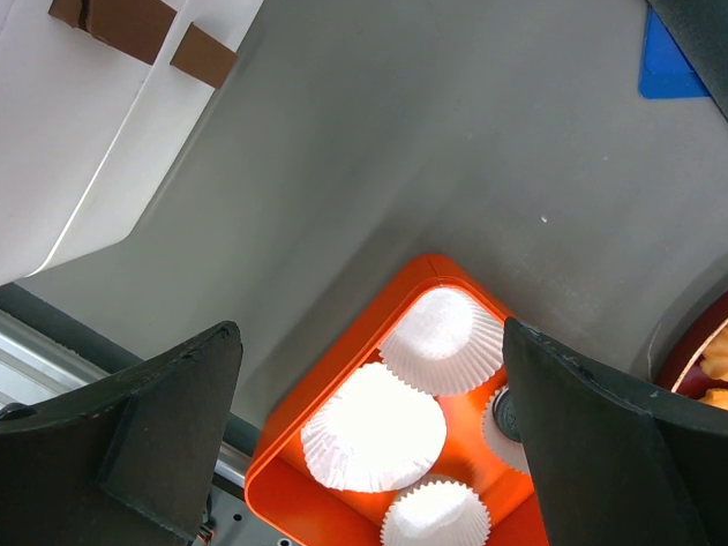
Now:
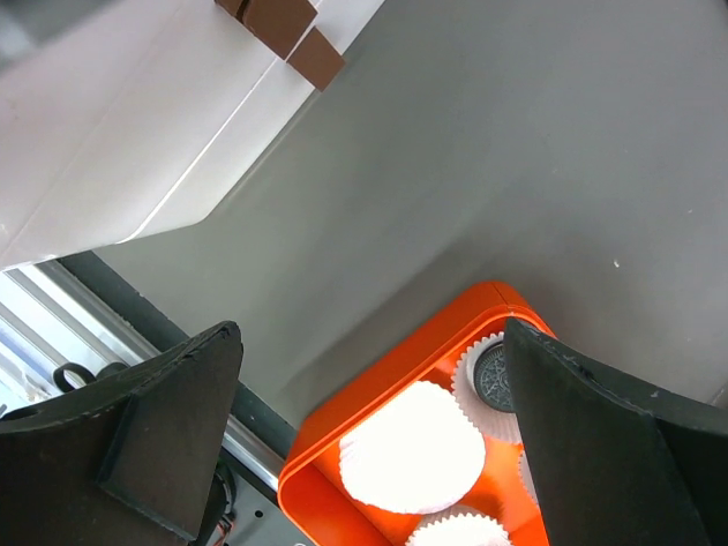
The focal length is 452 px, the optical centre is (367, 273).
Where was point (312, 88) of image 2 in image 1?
[210, 87]
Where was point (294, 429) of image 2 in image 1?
[257, 427]
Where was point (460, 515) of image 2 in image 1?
[430, 483]
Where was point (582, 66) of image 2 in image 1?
[480, 28]
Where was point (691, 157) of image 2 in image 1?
[598, 105]
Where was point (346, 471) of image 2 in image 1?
[313, 461]
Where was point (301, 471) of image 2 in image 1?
[268, 466]
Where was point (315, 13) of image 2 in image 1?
[174, 12]
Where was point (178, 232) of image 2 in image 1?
[104, 252]
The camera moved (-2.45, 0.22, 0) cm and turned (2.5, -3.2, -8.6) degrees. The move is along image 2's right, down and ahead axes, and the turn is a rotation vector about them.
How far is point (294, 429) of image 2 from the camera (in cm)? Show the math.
Same point in image 1: (257, 427)
Lens distortion: small
With the camera's turn undone = (257, 427) rotated by (-2.5, 3.2, 8.6) degrees = (259, 431)
Shift in x = 259 − 294 = -35 px
Pixels from centre = 259 − 367 = -108 px
Depth = (focal length × move right − pixels from centre × move ahead) / shift = (452 × (-2.45) − (-108) × 0) / (-35) = (-1107.4 − 0) / (-35) = -1107.4 / (-35) = 31.6 cm
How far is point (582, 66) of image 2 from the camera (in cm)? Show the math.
Same point in image 1: (480, 28)
Lens distortion: small
With the camera's turn undone = (480, 28) rotated by (-2.5, 3.2, 8.6) degrees = (538, 70)
Shift in x = 538 − 582 = -44 px
Pixels from centre = 538 − 367 = 171 px
Depth = (focal length × move right − pixels from centre × move ahead) / shift = (452 × (-2.45) − 171 × 0) / (-44) = (-1107.4 − 0) / (-44) = -1107.4 / (-44) = 25.2 cm
